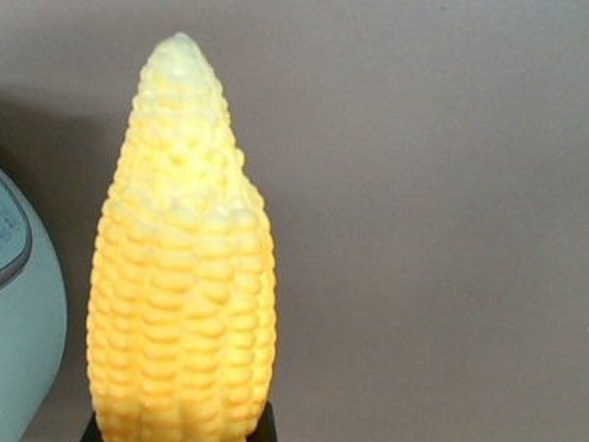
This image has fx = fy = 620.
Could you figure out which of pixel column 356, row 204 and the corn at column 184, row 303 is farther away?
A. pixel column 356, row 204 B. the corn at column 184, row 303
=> A
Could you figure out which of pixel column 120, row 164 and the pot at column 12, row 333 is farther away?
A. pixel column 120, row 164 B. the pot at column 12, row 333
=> B
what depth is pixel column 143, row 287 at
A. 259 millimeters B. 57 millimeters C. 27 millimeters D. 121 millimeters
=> D
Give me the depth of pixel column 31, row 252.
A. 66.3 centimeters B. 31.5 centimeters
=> B
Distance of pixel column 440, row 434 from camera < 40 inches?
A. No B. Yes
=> B
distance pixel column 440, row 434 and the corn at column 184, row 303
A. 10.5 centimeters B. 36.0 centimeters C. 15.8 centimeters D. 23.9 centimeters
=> B
